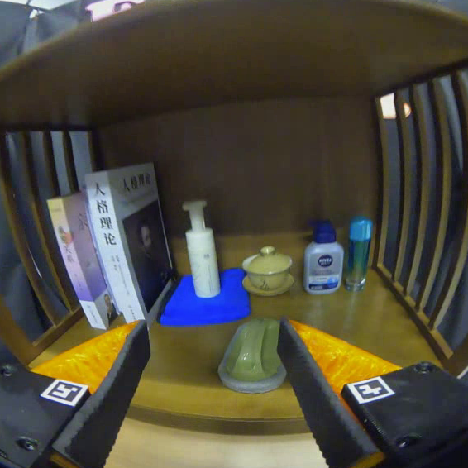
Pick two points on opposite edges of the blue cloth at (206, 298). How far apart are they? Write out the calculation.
True size ≈ 12.9 cm
Endpoints: (165, 305), (246, 292)
Size in the image = √((246 - 165)² + (305 - 292)²) = 82 px
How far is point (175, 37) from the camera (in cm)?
15.2
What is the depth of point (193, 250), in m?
0.42
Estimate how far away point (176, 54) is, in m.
0.19
